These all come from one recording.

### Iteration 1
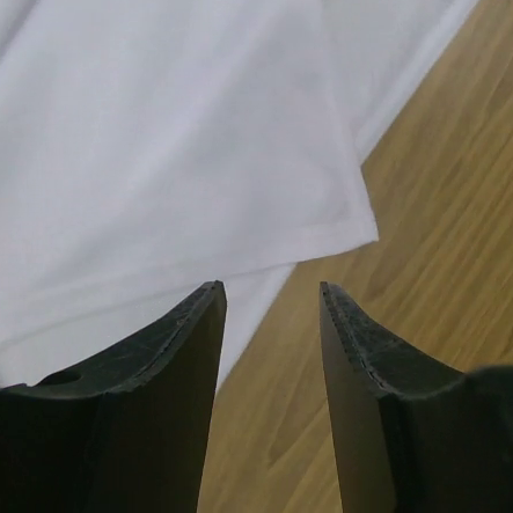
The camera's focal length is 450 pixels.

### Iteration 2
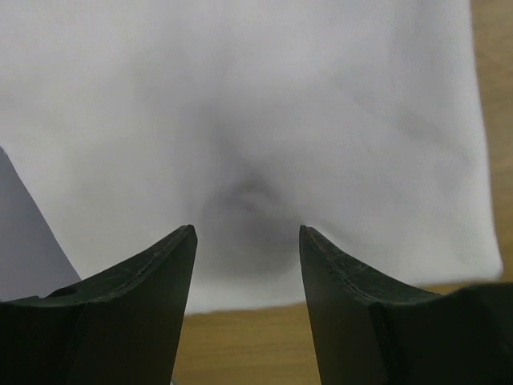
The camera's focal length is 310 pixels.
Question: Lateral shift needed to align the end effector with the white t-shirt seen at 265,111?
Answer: 0.9 centimetres to the right.

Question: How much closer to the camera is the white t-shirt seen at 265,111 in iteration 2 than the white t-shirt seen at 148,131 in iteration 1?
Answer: 5.5 centimetres.

